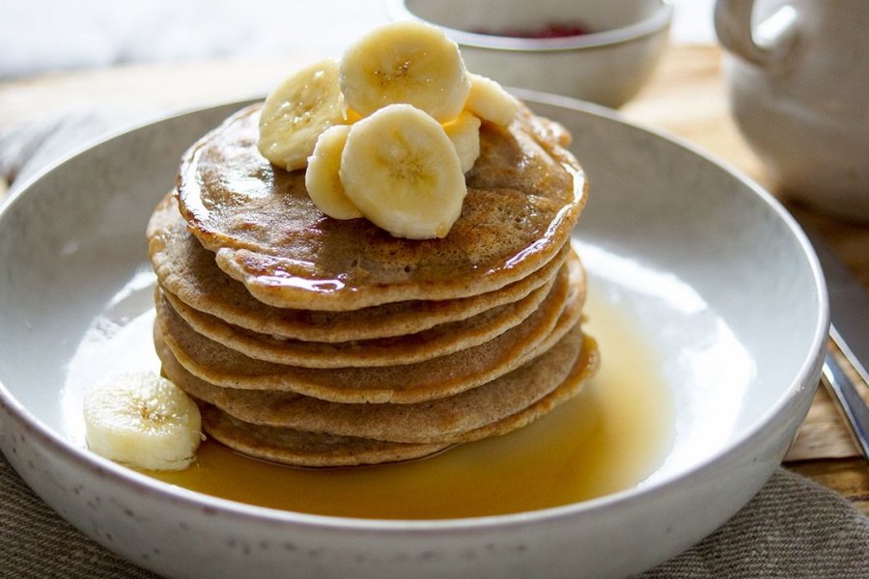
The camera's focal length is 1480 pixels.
Of pixel (x=607, y=249) and the buckwheat pancake at (x=404, y=417), which one is farther from the camera?
Answer:
pixel (x=607, y=249)
Of pixel (x=575, y=186) and pixel (x=730, y=182), which one is farther from the camera?
Answer:
pixel (x=730, y=182)
How far away from the viewer does the banana slice at (x=404, y=173) sit, in cm?
Answer:
34.6 centimeters
what is distance of the top pancake at (x=366, y=253) to the camera
Answer in cm.
Answer:
34.9 centimeters
Is pixel (x=294, y=397) more distant from the camera than 56 centimeters?
Answer:
nope
If you stretched a string from pixel (x=294, y=397) straight to the banana slice at (x=404, y=173), how long would it be, in cm?
Answer:
6.3 centimeters
